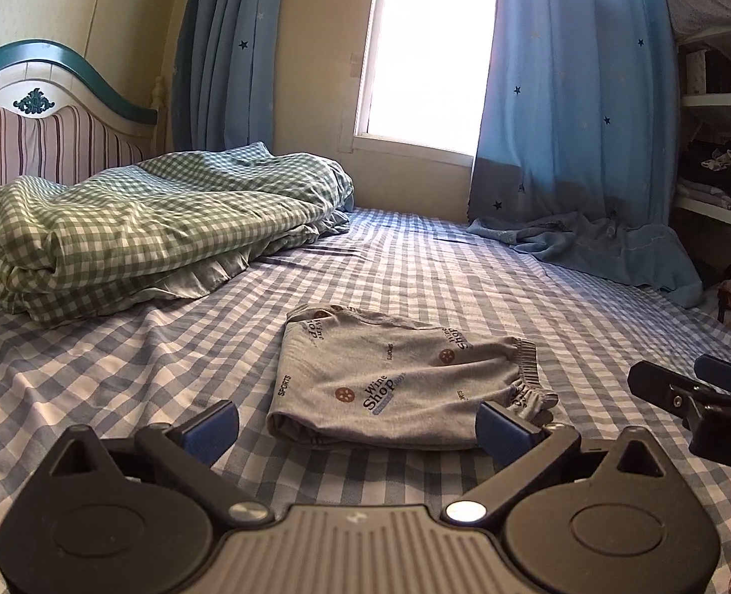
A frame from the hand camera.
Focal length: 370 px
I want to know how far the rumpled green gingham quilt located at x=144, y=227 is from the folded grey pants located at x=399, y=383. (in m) 0.400 metres
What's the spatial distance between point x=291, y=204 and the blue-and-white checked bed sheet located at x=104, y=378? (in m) 0.542 metres
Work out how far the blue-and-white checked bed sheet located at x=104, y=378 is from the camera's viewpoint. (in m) 0.295 metres
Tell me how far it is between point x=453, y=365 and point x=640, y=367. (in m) 0.224 metres
